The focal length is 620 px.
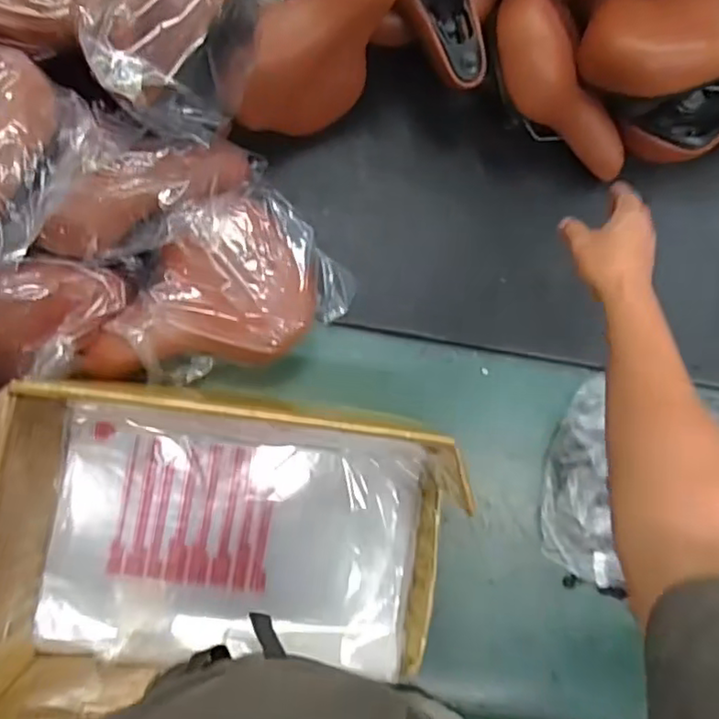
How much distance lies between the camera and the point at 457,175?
2.590 ft

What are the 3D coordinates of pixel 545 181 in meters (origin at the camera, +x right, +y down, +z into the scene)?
(0.236, -0.228, 0.796)

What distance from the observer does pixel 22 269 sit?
58.8 cm

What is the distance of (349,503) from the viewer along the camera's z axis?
72.7cm

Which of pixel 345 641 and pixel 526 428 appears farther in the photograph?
pixel 526 428

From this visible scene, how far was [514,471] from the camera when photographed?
2.620 feet

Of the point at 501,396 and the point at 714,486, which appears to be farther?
the point at 501,396

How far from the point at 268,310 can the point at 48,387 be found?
0.740 ft

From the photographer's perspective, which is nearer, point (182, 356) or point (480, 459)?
point (182, 356)

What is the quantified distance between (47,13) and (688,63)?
24.68 inches

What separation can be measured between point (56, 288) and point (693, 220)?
0.766m

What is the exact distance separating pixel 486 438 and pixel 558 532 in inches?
5.56

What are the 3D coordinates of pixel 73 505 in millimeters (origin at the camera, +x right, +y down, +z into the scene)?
(-309, 158, 672)

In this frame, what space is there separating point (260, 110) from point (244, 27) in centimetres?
9.2

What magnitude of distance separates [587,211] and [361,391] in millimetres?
362

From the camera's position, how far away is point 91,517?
679 mm

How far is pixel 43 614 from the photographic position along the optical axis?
645 mm

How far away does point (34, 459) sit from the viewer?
1.956 feet

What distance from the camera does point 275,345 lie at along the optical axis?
657mm

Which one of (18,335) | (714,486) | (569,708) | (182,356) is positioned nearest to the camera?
(714,486)

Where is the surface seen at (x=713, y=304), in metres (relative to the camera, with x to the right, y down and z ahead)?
(0.453, -0.072, 0.814)

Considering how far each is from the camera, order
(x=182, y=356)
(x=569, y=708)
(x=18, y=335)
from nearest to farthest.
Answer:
(x=18, y=335) → (x=182, y=356) → (x=569, y=708)

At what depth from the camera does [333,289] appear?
742mm
